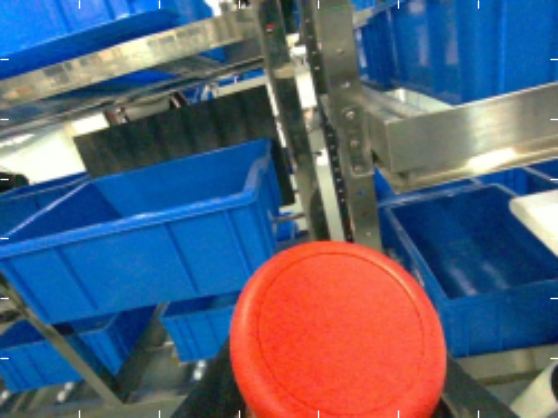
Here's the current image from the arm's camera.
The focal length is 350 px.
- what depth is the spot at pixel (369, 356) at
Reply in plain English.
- The range from the camera to the spot at pixel (369, 356) is 6.3cm.
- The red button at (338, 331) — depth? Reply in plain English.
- Along the camera's viewing axis, the red button at (338, 331) is 6.5cm out.
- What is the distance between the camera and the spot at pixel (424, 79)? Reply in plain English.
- The spot at pixel (424, 79) is at a depth of 62.1cm.
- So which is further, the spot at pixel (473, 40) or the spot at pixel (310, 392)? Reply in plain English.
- When the spot at pixel (473, 40) and the spot at pixel (310, 392) are compared by camera distance, the farther is the spot at pixel (473, 40).
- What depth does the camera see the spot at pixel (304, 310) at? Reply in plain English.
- The estimated depth of the spot at pixel (304, 310) from the camera is 6.6cm.
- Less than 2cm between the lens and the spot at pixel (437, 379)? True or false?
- False
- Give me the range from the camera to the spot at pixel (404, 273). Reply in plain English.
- Along the camera's viewing axis, the spot at pixel (404, 273) is 7.1cm out.
